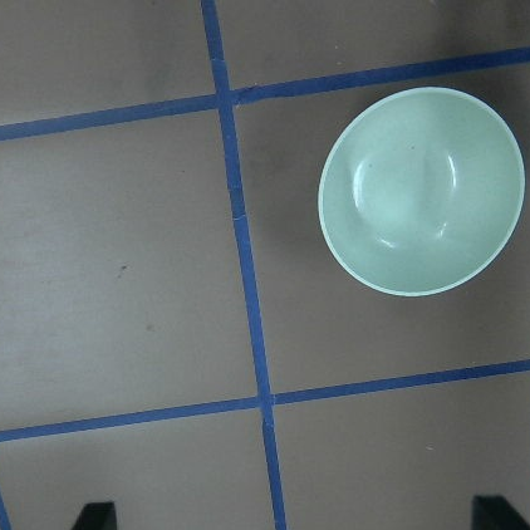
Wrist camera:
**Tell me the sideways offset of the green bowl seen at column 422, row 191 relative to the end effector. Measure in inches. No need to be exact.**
My estimate is 4 in to the right.

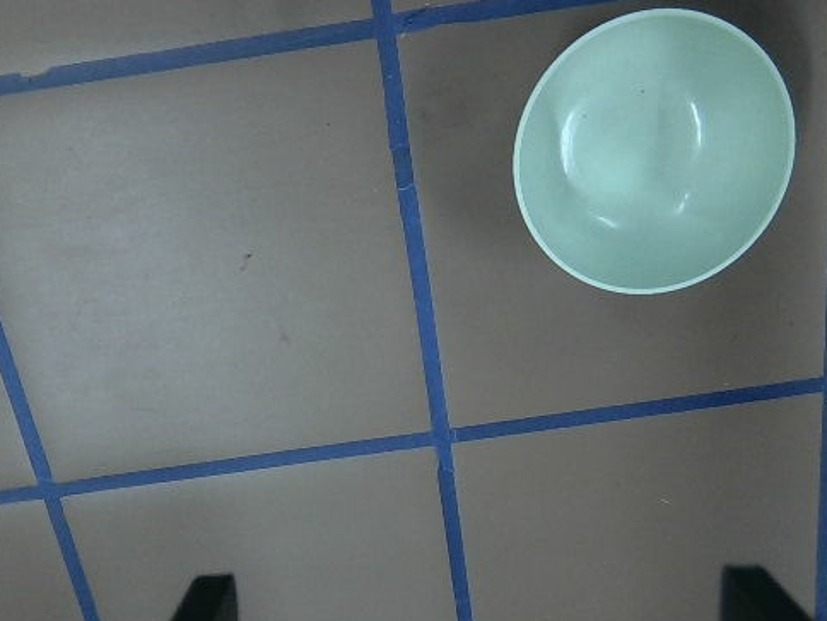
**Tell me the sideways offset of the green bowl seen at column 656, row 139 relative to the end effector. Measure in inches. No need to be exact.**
My estimate is 5 in to the right.

